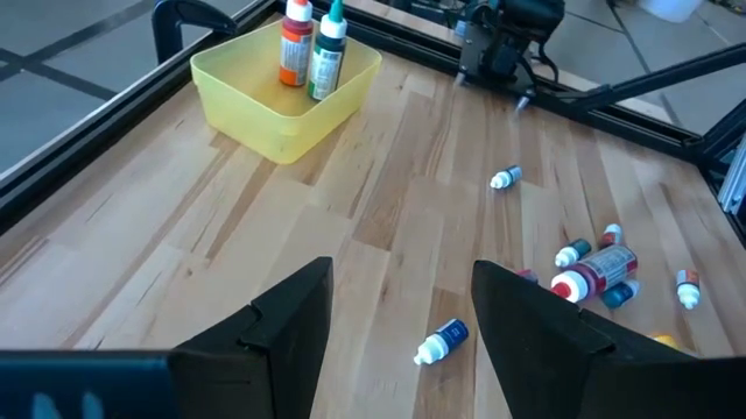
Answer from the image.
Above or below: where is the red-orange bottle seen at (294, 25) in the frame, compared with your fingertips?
above
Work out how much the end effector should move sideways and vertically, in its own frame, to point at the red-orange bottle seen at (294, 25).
left: 0.102 meters, up: 0.110 meters
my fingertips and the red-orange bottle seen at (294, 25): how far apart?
approx 0.398 meters
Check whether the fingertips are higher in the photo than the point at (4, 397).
yes
